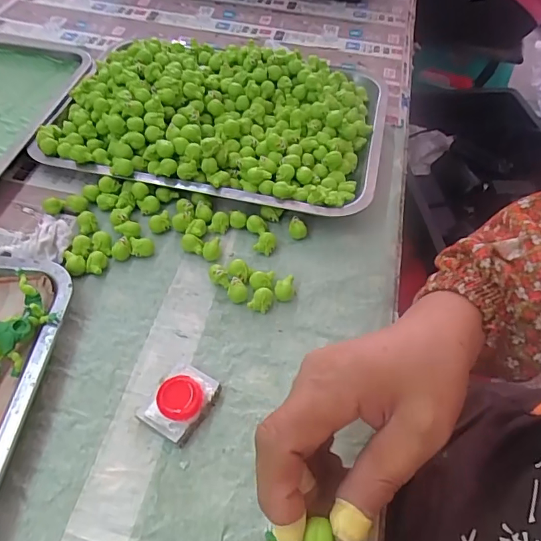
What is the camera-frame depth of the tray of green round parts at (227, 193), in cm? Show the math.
Edges: (33, 140), (372, 203)
Physical size across the line of sight ≈ 36.9 cm
Size in pixels = sqrt((372 - 33)^2 + (203 - 140)^2) = 345 px
Focal length ≈ 470 px
Distance = focal length * physical size / size in pixels = 470 * 36.9 / 345 = 50.3 cm
